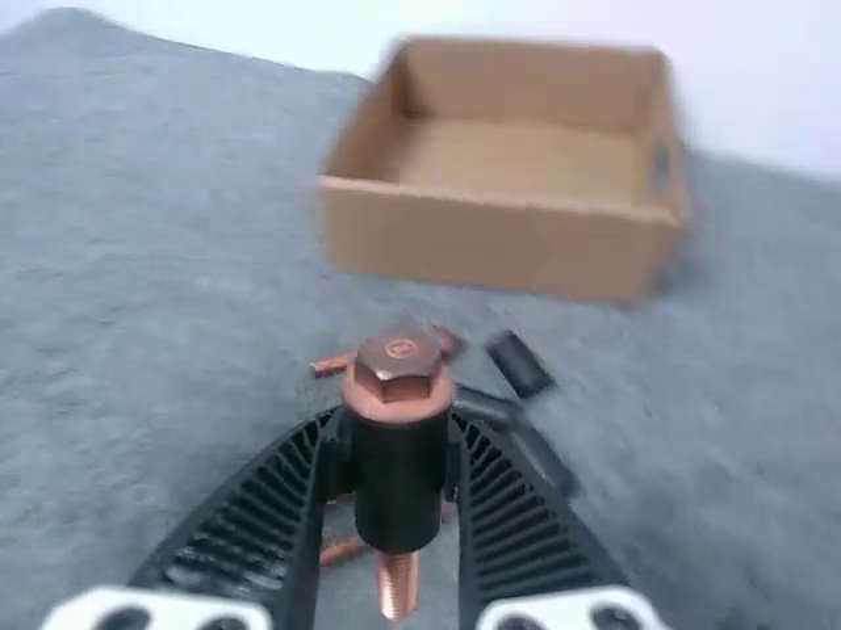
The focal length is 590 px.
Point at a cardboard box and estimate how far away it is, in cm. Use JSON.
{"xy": [497, 163], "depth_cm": 42.9}
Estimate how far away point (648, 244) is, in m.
0.298
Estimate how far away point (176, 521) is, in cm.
26.4
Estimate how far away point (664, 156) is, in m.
0.360
